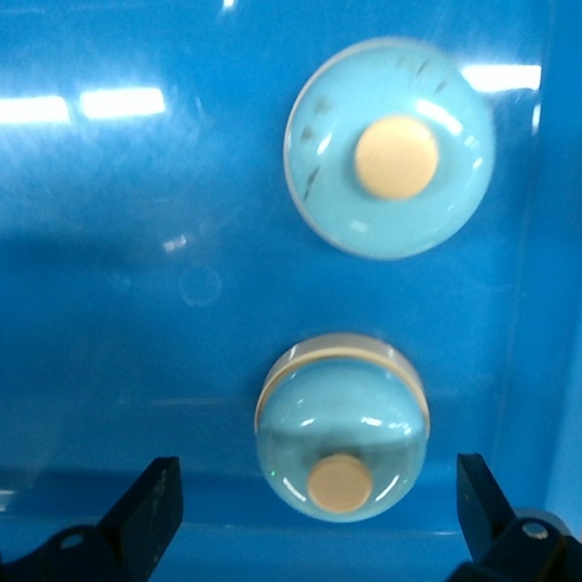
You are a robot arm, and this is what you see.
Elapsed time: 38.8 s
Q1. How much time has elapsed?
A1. 38.8 seconds

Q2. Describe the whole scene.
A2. Two round, light-blue items with beige knobs sit on a shiny blue surface, one near the top and one lower down. Bright light reflects off the surface. Two black gripper fingers reach in from the bottom corners.

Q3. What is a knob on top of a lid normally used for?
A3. It is used for holding the lid to lift it or put it back.

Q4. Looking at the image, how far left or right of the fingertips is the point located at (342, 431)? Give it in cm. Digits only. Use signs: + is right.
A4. 0.8

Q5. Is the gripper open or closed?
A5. The gripper is open.

